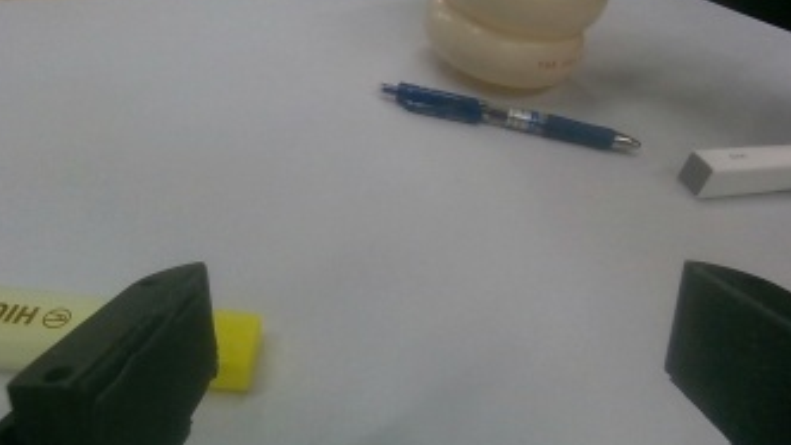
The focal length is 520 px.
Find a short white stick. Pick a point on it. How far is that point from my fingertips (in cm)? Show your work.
Where the fingertips would meet: pixel (438, 282), depth ≈ 11.2 cm
Short white stick: pixel (761, 167), depth ≈ 25.7 cm
Ahead = object depth - fingertip depth = 25.7 - 11.2 = 14.5 cm
Right of the fingertips ≈ 17.6 cm
Down from the fingertips ≈ -4.9 cm
Distance = sqrt(ahead^2 + right^2 + down^2) = sqrt(14.5^2 + 17.6^2 + (-4.9)^2) = 23.3 cm
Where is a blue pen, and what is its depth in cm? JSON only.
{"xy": [506, 117], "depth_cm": 28.3}
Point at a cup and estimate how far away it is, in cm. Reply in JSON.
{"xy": [518, 24], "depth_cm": 29.7}
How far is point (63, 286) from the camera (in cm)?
17.3
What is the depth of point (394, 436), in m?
0.150
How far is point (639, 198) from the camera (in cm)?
25.6
